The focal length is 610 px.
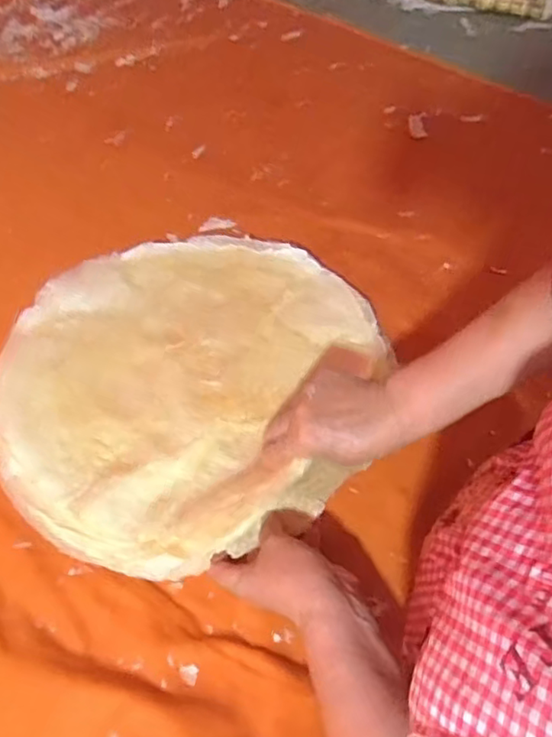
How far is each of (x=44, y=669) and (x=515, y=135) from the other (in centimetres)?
86.5

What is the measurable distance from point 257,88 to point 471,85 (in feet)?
1.05

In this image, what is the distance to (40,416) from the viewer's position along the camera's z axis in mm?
597

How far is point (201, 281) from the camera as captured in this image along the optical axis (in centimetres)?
70.8

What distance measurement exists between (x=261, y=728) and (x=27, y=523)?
0.895 feet

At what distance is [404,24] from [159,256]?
2.251 ft

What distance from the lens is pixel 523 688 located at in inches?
9.17

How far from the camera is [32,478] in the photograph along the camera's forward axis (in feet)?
1.83

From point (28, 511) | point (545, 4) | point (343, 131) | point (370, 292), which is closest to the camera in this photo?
point (28, 511)

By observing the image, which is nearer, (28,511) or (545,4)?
(28,511)

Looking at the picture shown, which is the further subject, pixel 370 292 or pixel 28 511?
pixel 370 292

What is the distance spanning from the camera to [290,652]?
0.48 m

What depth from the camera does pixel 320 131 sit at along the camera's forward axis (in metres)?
0.90

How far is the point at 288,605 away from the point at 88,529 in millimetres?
195

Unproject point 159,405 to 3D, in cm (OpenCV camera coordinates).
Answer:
(-11.5, 4.2, 60.9)

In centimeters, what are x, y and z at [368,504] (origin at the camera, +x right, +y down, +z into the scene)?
(8.6, 13.2, 55.7)

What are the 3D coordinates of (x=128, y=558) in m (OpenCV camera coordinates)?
(-0.126, 0.167, 0.513)

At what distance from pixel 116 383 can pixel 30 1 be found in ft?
2.93

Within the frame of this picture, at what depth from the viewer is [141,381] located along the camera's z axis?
2.049 feet

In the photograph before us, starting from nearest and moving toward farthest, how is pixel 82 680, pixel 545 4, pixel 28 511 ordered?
1. pixel 82 680
2. pixel 28 511
3. pixel 545 4

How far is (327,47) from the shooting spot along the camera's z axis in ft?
3.37

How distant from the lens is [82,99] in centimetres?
98.8

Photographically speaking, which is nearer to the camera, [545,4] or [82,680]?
[82,680]
